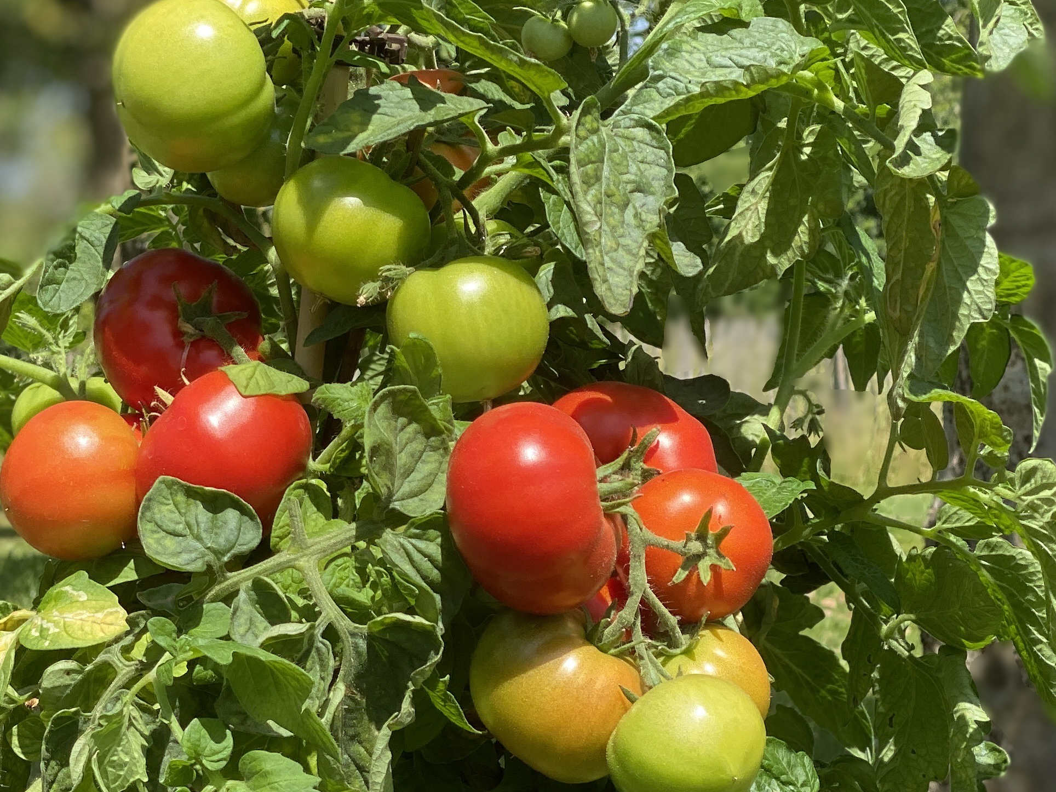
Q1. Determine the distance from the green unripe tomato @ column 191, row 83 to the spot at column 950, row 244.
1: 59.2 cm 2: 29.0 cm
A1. 2

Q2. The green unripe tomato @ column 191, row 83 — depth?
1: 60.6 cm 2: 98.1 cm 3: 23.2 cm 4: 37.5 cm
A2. 2

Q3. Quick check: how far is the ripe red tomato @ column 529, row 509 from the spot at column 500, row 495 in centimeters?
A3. 1.1 cm.

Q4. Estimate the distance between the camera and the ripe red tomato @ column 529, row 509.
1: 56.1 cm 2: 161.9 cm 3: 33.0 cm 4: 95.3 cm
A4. 4

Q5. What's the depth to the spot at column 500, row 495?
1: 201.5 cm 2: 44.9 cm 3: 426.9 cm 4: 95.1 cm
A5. 4

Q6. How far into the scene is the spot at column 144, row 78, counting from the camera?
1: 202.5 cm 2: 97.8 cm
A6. 2

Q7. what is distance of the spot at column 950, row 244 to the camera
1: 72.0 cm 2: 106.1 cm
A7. 2

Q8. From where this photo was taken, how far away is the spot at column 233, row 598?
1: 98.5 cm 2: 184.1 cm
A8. 1

